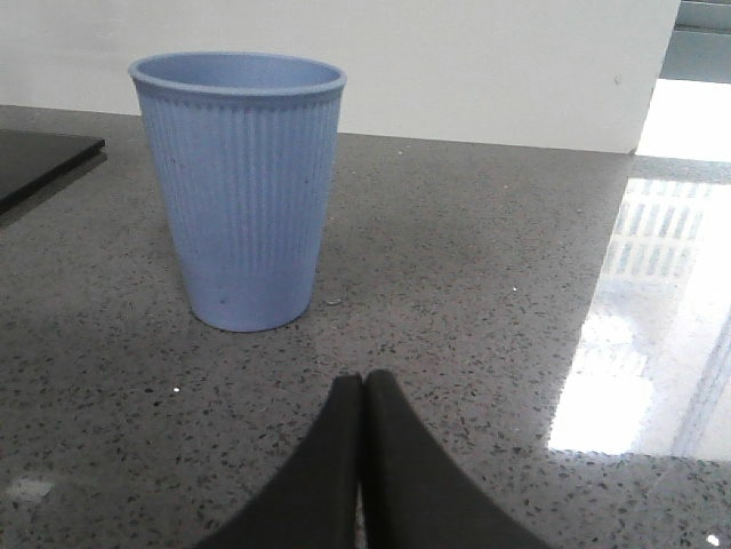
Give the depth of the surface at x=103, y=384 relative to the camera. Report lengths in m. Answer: 0.214 metres
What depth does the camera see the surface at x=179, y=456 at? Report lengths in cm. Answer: 18.6 centimetres
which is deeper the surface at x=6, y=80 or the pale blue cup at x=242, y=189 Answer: the surface at x=6, y=80
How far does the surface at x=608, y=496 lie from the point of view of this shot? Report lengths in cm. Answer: 18.4 centimetres
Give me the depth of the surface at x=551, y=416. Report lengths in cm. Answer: 21.5 centimetres
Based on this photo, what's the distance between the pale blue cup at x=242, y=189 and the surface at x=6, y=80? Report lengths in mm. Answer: 470 millimetres
